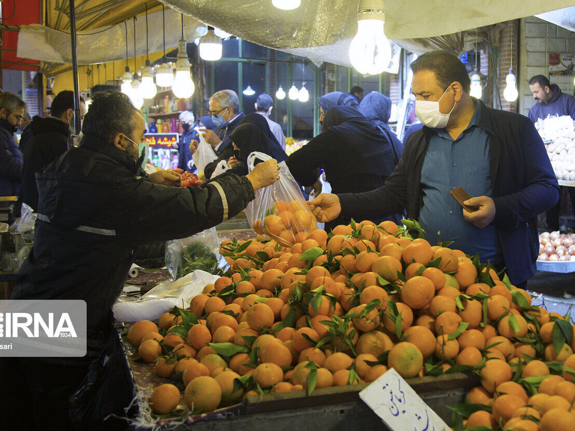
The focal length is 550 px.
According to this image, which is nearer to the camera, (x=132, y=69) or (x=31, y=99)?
(x=132, y=69)

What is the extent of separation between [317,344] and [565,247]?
5280 mm

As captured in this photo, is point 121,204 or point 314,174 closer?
point 121,204

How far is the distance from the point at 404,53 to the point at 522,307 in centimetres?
1276

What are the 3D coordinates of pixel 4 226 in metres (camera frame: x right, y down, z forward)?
(-1.71, 0.07, 3.34)

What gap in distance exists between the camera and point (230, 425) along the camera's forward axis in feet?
4.24

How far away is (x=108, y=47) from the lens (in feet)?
25.0

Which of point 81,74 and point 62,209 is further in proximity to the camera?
point 81,74

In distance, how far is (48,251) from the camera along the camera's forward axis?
6.88ft

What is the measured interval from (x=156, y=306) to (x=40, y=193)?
63 centimetres

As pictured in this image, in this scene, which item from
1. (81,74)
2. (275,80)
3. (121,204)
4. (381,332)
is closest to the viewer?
(381,332)

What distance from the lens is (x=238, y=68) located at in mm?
20853

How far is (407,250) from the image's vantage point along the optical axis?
168 cm

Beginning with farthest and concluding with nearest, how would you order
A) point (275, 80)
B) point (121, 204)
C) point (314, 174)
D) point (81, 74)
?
point (275, 80) → point (81, 74) → point (314, 174) → point (121, 204)

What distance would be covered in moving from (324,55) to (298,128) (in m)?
17.4

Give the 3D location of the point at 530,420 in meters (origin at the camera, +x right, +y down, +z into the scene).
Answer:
(0.52, 0.44, 1.19)

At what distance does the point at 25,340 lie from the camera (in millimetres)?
2230

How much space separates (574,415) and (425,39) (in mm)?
6173

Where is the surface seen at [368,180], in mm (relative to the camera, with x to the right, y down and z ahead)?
(615, -267, 4192)

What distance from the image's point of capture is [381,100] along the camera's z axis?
4.56m

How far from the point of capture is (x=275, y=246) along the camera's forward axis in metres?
2.49

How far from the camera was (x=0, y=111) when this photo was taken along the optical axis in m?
5.64

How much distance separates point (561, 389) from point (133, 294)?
185 centimetres
